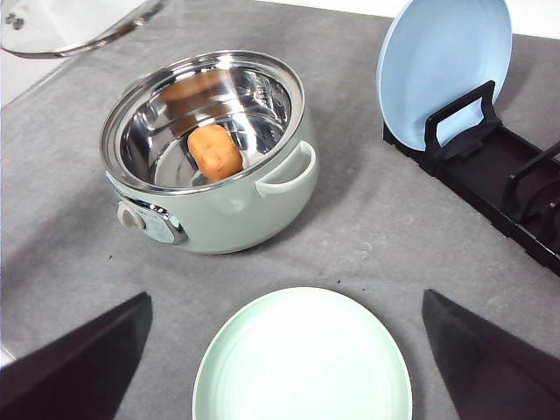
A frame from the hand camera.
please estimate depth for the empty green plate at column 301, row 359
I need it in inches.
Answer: 15.6 in
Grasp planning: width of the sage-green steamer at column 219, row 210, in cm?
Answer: 22.3 cm
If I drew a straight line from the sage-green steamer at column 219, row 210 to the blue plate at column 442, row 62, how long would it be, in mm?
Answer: 329 mm
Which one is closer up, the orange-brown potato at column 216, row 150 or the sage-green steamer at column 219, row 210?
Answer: the sage-green steamer
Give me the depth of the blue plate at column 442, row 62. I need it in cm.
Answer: 49.1 cm
